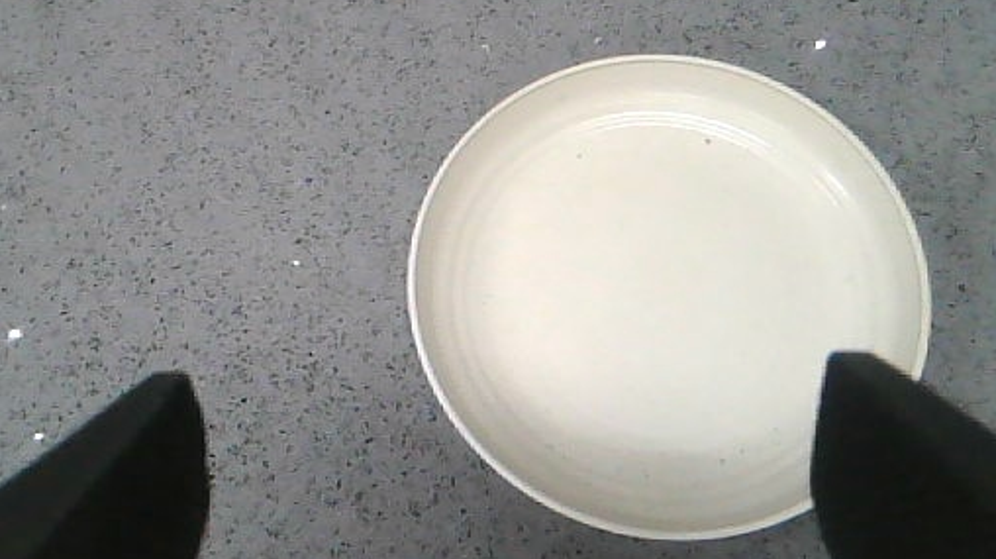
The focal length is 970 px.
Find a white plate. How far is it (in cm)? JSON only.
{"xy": [653, 242], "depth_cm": 39.2}
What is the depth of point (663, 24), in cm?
45.2
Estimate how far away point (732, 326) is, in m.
0.374
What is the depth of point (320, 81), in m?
0.451
